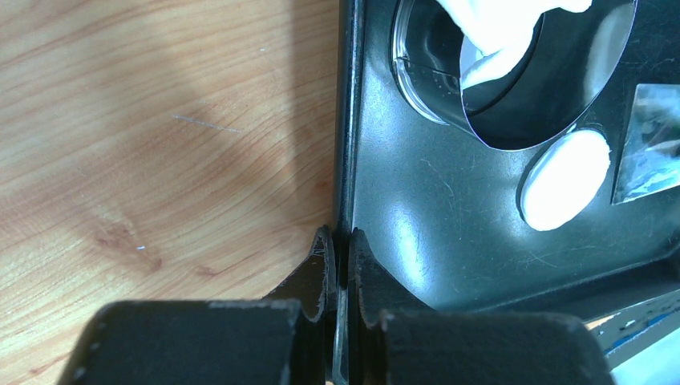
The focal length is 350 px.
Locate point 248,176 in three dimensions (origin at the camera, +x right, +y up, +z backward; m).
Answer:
(-0.036, 0.007, -0.130)

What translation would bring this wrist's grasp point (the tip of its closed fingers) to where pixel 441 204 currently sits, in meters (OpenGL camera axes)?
(0.048, 0.013, -0.020)

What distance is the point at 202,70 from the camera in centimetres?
10.7

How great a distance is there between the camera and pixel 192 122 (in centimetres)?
11.4

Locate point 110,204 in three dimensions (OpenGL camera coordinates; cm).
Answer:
(-8.0, -0.3, -11.7)

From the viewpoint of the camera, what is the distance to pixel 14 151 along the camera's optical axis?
100 millimetres

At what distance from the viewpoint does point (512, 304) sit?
0.233 metres

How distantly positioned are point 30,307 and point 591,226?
0.296m

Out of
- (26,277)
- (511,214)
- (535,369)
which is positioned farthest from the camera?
(511,214)

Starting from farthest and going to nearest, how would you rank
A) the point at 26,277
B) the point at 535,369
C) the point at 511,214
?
the point at 511,214 > the point at 26,277 > the point at 535,369

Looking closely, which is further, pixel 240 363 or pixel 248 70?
pixel 248 70

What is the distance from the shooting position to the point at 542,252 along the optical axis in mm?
220

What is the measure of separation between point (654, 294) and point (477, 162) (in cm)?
22.4

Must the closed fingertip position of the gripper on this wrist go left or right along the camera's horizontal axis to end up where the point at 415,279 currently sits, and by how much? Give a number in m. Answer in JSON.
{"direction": "right", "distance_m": 0.039}

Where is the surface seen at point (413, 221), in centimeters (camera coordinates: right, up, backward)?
(3.3, -1.3, -16.8)

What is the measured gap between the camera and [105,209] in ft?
0.384

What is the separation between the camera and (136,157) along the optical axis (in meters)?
0.113

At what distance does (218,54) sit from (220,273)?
0.288 ft

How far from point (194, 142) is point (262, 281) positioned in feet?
0.233

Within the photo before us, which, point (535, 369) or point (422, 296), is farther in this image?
point (422, 296)

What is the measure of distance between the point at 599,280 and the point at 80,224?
32.4cm

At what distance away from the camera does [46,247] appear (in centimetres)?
11.6

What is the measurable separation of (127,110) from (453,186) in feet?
0.445

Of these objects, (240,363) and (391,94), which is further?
(391,94)

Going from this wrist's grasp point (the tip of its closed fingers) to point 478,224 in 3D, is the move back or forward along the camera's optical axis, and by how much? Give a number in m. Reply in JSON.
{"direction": "forward", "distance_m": 0.036}

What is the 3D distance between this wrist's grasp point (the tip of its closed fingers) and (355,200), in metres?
0.016

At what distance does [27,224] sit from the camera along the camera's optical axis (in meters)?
0.110
